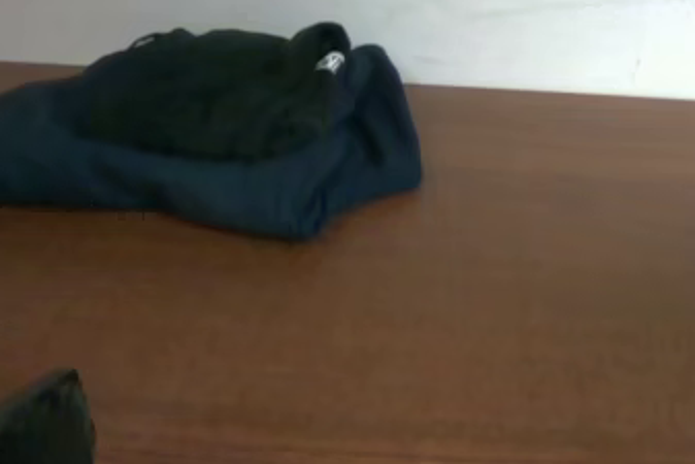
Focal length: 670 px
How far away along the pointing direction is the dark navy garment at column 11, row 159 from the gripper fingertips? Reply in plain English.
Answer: In the pointing direction, the distance still to close between the jaws and the dark navy garment at column 11, row 159 is 29.9 cm.
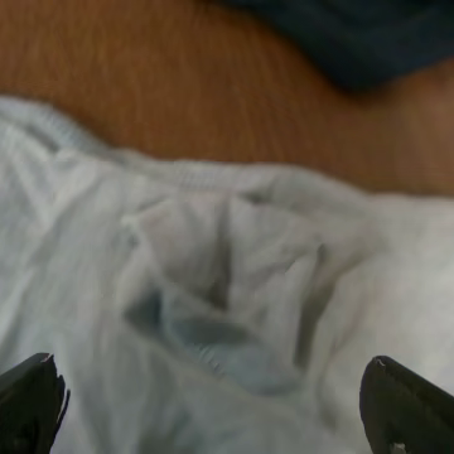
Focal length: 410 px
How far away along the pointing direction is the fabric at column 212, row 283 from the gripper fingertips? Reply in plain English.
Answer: In the pointing direction, the distance still to close between the jaws and the fabric at column 212, row 283 is 5.5 cm.
